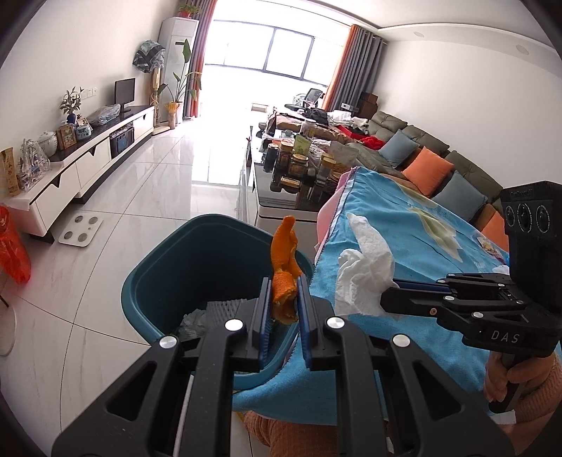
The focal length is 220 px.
[request] What's the distance from my viewpoint to the spot at pixel (185,57)? Tell me briefly.
[reply] It's about 6.8 feet away.
[request] What's the distance from my viewpoint to the spot at pixel (385,81)? Tell me briefly.
[reply] It's about 9.0 feet away.
[request] What's the distance from my viewpoint to the spot at pixel (289,319)? Tell me briefly.
[reply] It's about 0.4 feet away.
[request] What's the distance from my viewpoint to the spot at pixel (420,107)? Tell me briefly.
[reply] It's about 6.9 feet away.
